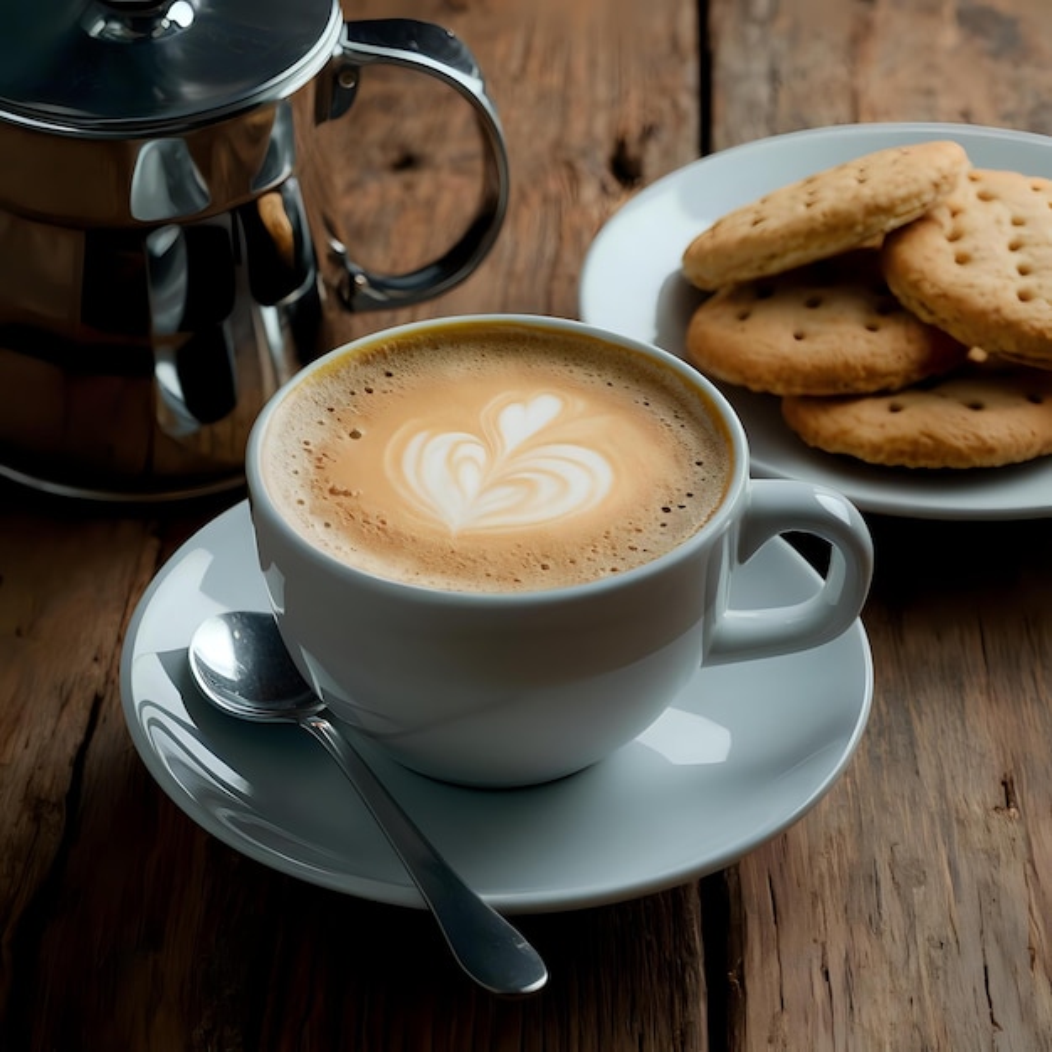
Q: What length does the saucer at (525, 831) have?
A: Roughly 13.4 centimeters.
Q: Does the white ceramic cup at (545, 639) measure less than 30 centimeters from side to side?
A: Yes.
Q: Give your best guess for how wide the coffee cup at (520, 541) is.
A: Roughly 8.8 centimeters.
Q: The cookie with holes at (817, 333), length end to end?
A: Roughly 6.5 centimeters.
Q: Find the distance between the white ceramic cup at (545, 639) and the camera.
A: Roughly 40.0 centimeters.
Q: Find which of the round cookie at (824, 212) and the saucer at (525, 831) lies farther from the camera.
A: The round cookie.
